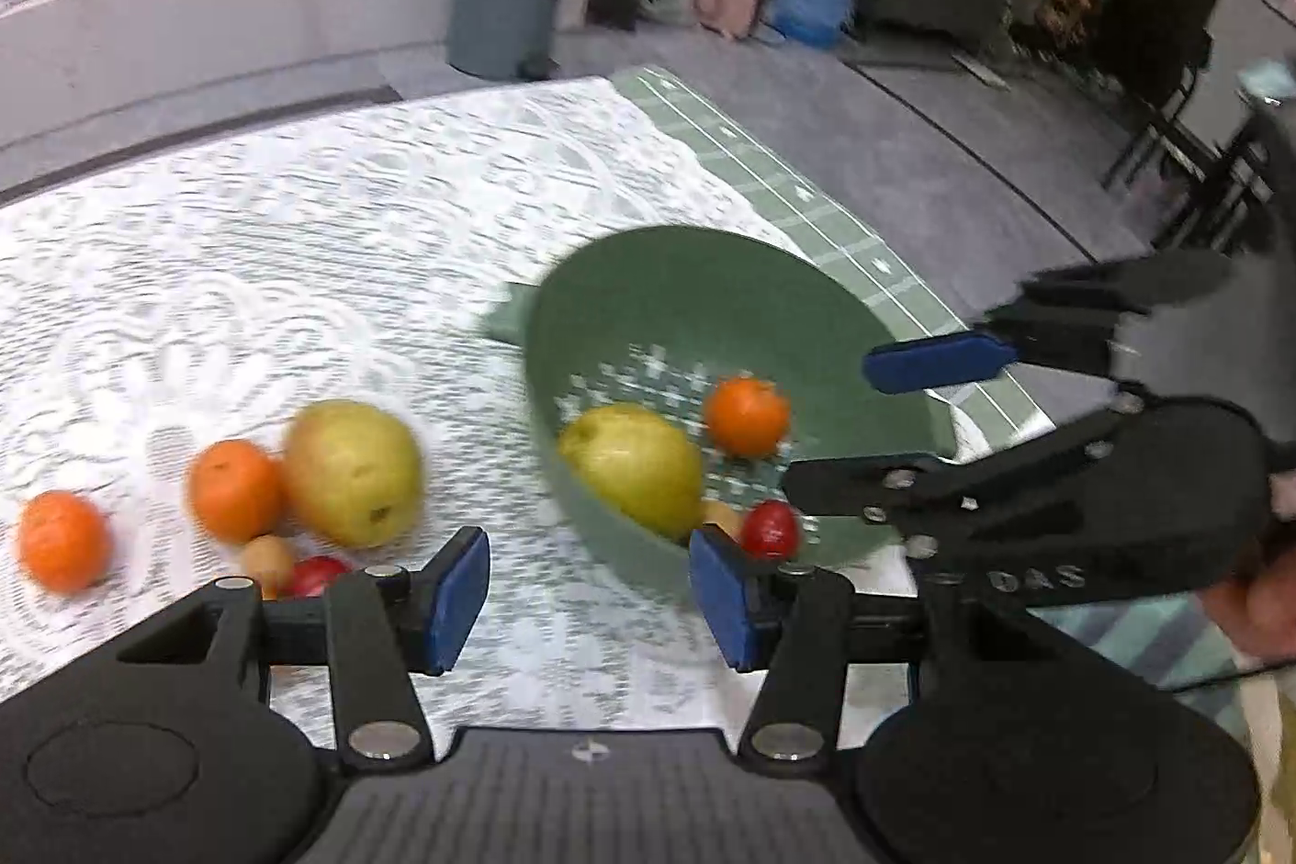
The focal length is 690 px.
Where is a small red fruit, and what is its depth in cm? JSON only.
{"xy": [771, 529], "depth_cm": 29.3}
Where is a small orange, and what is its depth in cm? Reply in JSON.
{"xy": [235, 484], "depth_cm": 25.5}
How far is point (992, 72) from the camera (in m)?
2.71
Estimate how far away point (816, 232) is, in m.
0.53
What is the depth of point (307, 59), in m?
1.38
